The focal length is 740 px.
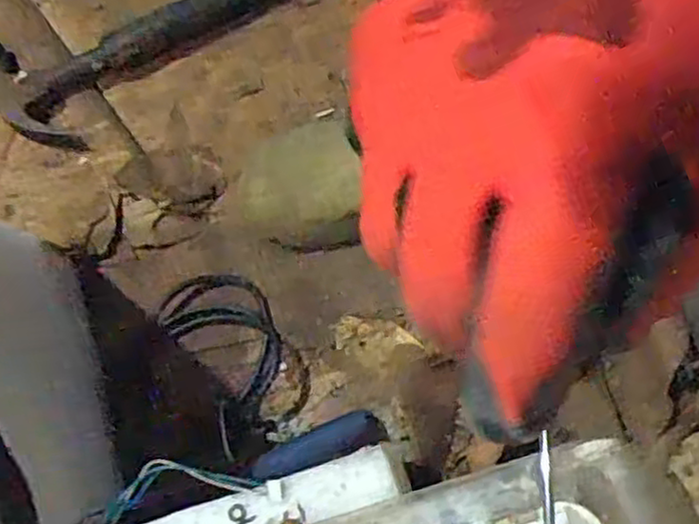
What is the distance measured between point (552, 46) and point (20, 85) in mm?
661

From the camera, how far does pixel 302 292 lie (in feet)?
2.119

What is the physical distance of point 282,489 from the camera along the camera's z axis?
0.341 meters

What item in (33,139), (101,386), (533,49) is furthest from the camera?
(33,139)

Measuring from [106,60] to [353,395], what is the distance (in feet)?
1.255

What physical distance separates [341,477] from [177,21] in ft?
1.699

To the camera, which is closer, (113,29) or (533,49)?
(533,49)

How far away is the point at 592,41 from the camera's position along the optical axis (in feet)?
0.432

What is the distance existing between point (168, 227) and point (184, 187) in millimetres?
39

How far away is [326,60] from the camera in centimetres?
71.7

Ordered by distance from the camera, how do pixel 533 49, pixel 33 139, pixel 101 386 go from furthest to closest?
pixel 33 139, pixel 101 386, pixel 533 49

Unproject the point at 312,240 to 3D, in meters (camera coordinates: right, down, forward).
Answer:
(-0.031, -0.019, 0.645)

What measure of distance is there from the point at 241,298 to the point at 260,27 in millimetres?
270

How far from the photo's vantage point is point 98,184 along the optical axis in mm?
674

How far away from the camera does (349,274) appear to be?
639 mm

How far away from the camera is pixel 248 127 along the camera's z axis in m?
0.699

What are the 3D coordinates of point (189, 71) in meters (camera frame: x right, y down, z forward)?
(-0.148, -0.178, 0.714)

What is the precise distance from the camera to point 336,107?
0.692 m

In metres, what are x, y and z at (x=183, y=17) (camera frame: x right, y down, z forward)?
(-0.154, -0.229, 0.714)

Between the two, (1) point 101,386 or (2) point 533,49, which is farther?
(1) point 101,386

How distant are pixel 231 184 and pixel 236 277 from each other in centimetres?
8.5

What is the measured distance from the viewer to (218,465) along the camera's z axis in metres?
0.609
